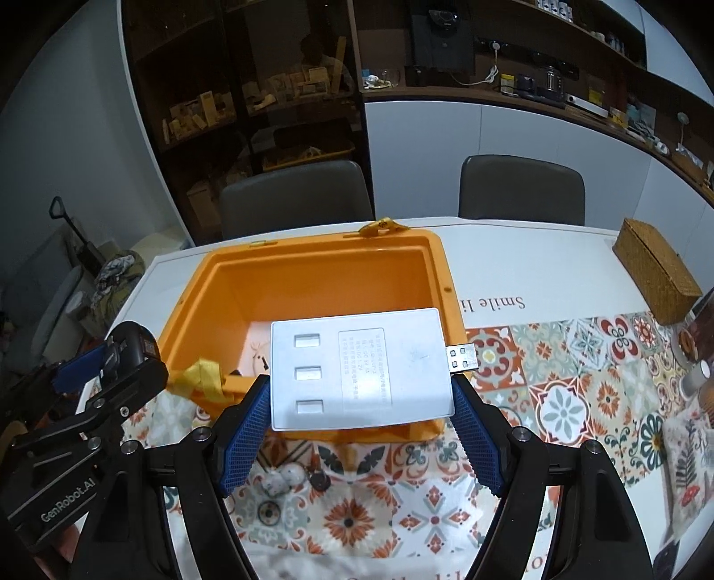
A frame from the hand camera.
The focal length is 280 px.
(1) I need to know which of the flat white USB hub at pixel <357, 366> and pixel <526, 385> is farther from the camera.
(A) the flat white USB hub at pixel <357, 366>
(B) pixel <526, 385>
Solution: B
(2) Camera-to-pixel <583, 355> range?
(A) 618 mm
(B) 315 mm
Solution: B
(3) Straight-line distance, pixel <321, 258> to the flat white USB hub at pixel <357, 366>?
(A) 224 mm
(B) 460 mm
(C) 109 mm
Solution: A
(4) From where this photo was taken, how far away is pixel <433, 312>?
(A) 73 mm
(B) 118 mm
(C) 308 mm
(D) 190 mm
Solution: B
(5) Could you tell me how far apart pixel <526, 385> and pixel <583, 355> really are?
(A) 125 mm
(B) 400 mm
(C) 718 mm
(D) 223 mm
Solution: A
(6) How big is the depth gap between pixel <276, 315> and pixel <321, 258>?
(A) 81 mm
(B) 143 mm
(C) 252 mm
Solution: A
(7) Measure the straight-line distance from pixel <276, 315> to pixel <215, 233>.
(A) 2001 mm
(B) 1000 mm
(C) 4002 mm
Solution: B
